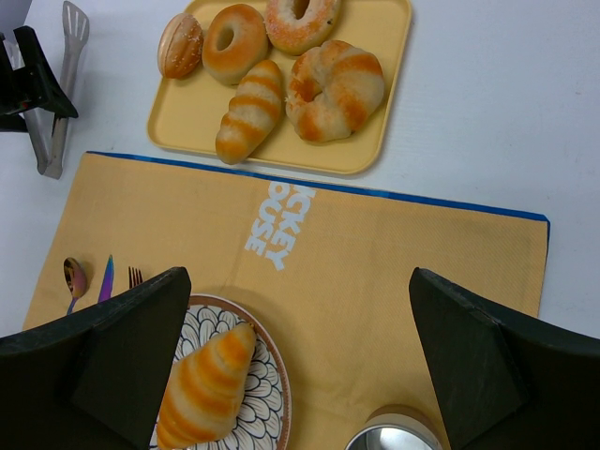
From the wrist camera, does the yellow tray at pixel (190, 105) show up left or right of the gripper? I'm going with left.
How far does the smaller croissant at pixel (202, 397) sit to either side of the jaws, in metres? 0.08 metres left, approximately.
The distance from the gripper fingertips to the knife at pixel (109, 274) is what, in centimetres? Looks like 39 centimetres.
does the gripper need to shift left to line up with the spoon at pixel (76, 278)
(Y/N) Y
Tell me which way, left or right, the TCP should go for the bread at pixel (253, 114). Left, judging by the image.
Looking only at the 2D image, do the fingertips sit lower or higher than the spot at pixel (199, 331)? In the 2D image, the fingertips appear higher than the spot at pixel (199, 331).
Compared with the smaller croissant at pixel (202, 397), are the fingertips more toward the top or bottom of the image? The fingertips are nearer the top of the image than the smaller croissant at pixel (202, 397).
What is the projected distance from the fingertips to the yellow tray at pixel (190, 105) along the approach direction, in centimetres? Approx. 35 centimetres.
